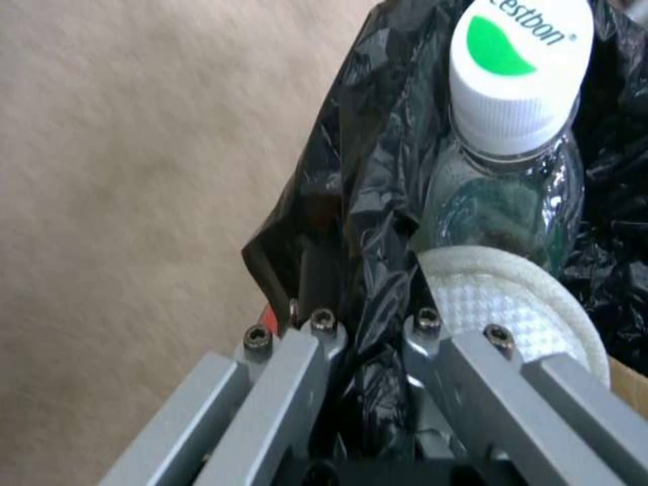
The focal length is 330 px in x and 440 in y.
Q: How far is the white disc at (x=486, y=304) away from the surface at (x=25, y=420), in millimetres? A rough figure will do.
A: 451 mm.
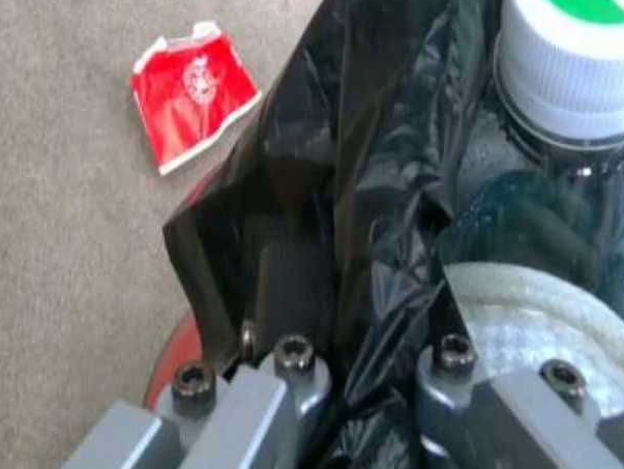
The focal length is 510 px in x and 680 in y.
Q: How far is the surface at (x=114, y=132) away from the surface at (x=173, y=24), in millimetres? A rough figure will do.
A: 145 mm.
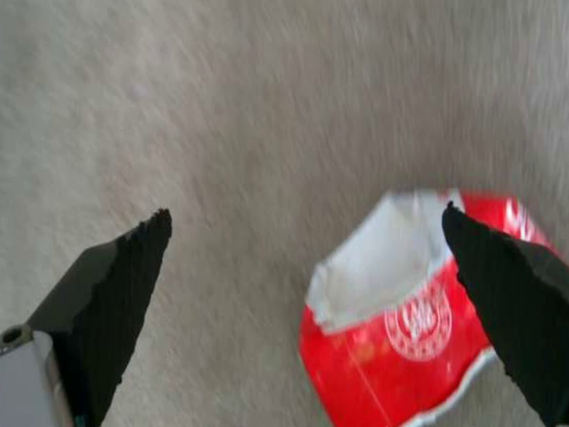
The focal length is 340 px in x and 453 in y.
Q: How far is the flattened red carton at (x=397, y=326) away from the surface at (x=557, y=171), in millimetres? A rough figure will do.
A: 125 mm.
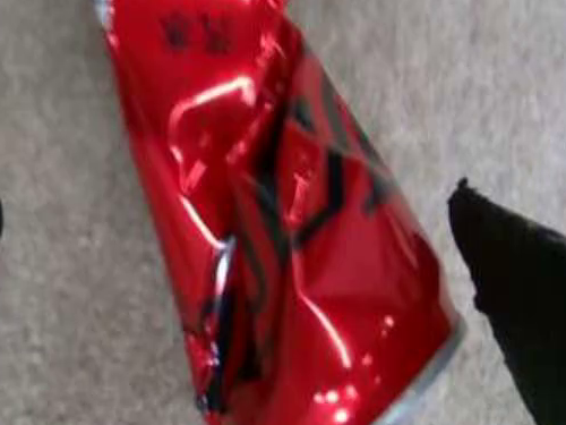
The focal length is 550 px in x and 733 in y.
Q: How far is the surface at (x=520, y=152) away from the surface at (x=117, y=107), in millimetres? A rough figure will do.
A: 128 mm.
